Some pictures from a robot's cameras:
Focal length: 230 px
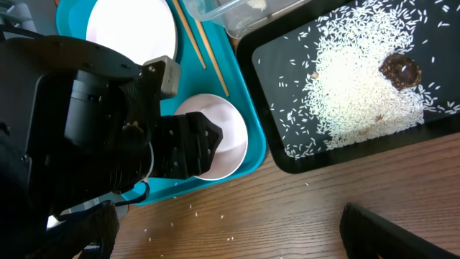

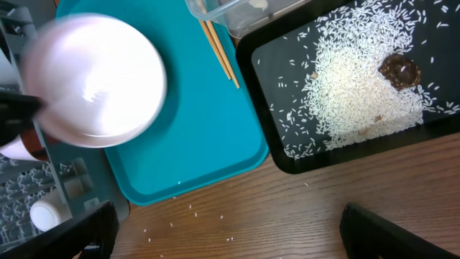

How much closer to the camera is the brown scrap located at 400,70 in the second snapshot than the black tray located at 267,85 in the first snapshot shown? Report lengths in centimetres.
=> 7.1cm
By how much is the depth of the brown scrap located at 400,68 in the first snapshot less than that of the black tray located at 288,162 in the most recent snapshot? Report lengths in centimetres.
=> 6.1cm
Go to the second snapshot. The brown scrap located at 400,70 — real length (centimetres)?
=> 4.4cm
